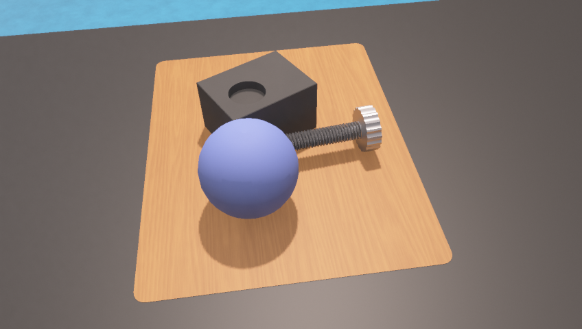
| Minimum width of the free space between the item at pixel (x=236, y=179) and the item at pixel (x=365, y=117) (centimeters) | 1 |
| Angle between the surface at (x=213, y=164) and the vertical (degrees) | 40 |
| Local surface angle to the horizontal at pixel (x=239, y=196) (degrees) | 76 |
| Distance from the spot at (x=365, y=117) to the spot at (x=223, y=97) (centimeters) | 12 |
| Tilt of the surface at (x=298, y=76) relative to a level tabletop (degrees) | 0 |
